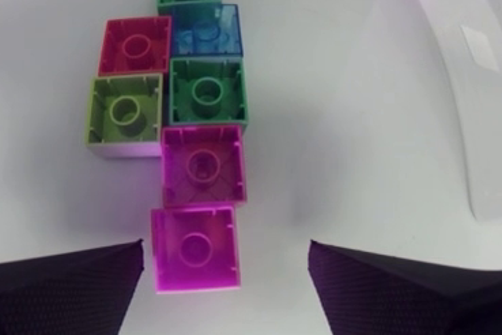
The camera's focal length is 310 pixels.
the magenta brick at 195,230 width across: 3.1 cm.
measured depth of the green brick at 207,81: 12.7 cm.
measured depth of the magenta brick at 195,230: 11.5 cm.
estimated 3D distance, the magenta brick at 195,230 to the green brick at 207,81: 6.2 cm.
